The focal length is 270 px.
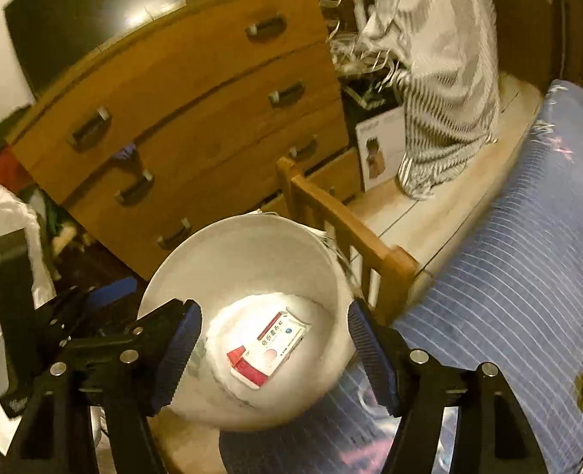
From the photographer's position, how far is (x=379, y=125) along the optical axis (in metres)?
0.76

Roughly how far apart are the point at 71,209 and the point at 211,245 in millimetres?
388

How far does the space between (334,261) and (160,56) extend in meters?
0.47

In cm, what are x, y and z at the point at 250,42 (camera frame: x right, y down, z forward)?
(-7.8, -40.2, 43.8)

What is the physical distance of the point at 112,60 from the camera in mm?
310

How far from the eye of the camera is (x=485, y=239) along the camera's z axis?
0.824 feet

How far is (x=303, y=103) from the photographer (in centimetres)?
61.2

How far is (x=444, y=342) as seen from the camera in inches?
7.79

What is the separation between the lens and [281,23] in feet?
1.44

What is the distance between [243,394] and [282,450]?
0.18 meters

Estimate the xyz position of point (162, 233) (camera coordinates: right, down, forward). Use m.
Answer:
(-0.317, -0.010, 0.605)

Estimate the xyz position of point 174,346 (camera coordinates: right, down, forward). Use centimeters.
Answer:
(-3.9, 3.7, 7.8)

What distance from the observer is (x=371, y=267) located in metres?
0.27

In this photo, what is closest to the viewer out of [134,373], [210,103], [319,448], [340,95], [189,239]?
[134,373]

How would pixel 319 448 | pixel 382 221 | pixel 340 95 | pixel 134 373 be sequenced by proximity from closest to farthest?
pixel 134 373
pixel 319 448
pixel 340 95
pixel 382 221

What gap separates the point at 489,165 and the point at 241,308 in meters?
1.11

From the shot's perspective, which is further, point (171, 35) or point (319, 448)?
point (171, 35)

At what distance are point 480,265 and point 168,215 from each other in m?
0.62

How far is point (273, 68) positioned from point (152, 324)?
58.9 centimetres

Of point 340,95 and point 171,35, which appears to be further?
point 340,95

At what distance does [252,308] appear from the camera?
40.5 centimetres

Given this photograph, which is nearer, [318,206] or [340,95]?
[318,206]

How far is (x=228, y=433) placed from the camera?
228mm
